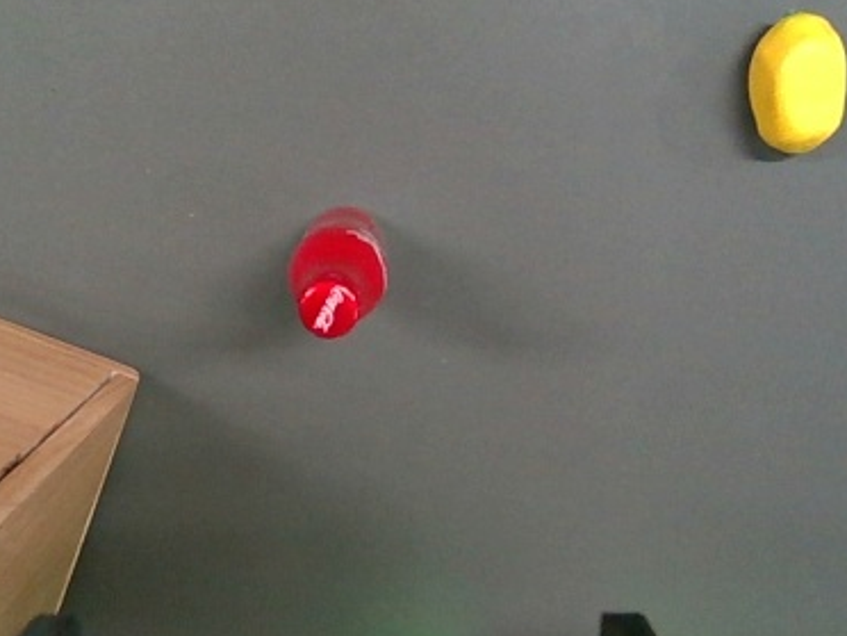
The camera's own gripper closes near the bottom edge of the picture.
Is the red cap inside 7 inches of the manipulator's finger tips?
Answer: no
